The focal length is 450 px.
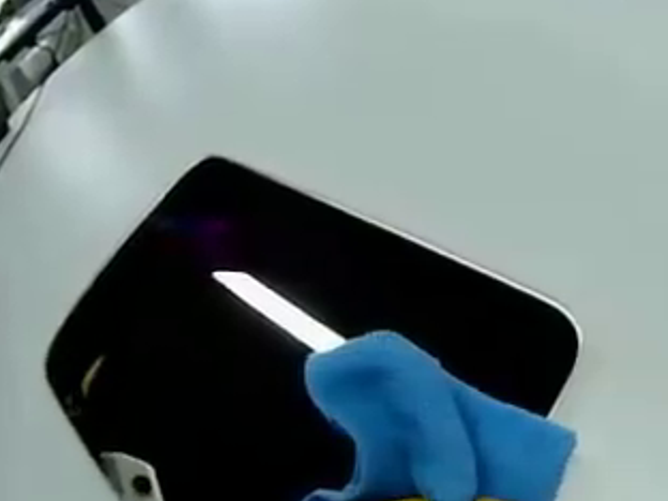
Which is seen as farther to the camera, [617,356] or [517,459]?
[617,356]

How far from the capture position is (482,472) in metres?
0.10

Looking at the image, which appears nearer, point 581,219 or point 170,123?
point 581,219

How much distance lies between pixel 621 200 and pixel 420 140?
0.10 metres

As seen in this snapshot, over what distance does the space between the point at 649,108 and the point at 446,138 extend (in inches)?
4.50

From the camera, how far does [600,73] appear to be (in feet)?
0.71

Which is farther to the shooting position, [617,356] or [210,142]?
[210,142]

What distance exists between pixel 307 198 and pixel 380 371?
0.369ft

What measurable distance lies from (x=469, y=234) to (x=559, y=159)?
6.1 centimetres

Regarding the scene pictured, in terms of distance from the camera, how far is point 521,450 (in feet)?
0.34

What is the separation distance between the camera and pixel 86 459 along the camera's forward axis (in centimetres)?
18.0

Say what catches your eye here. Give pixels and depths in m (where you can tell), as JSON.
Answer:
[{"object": "mirror", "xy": [298, 365]}, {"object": "blue cleaning cloth", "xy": [427, 437], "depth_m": 0.107}]

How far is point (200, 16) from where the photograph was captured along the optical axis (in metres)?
0.47

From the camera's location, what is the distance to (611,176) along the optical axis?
6.83 inches

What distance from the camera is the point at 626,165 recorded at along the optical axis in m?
0.17

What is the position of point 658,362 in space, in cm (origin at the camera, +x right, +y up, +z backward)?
(11.0, -3.7, -12.3)

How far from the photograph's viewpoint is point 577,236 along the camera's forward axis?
0.531ft

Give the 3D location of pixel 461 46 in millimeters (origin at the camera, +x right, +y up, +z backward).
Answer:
(76, 135, -265)
